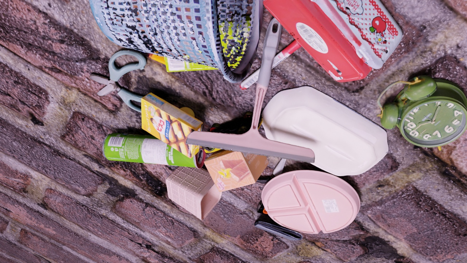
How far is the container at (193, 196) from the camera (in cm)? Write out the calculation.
Opposite edges: (171, 173), (216, 204)
True span ≈ 13.2 cm
Span in pixels = √((216 − 171)² + (204 − 173)²) = 55 px
Focal length ≈ 330 px
Distance from the camera = focal length × true span ÷ span in pixels = 330 × 13.2 ÷ 55 = 79.2 cm
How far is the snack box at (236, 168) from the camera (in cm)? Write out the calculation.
Opposite edges: (209, 173), (267, 158)
True span ≈ 13.0 cm
Span in pixels = √((267 − 209)² + (173 − 158)²) = 60 px
Distance from the camera = focal length × true span ÷ span in pixels = 330 × 13.0 ÷ 60 = 71.5 cm
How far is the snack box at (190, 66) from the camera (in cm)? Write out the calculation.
Opposite edges: (165, 66), (236, 66)
True span ≈ 12.4 cm
Span in pixels = 236 − 165 = 71 px
Distance from the camera = focal length × true span ÷ span in pixels = 330 × 12.4 ÷ 71 = 57.6 cm
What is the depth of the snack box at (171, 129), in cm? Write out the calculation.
Opposite edges: (141, 111), (200, 147)
True span ≈ 14.5 cm
Span in pixels = √((200 − 141)² + (147 − 111)²) = 69 px
Distance from the camera = focal length × true span ÷ span in pixels = 330 × 14.5 ÷ 69 = 69.3 cm
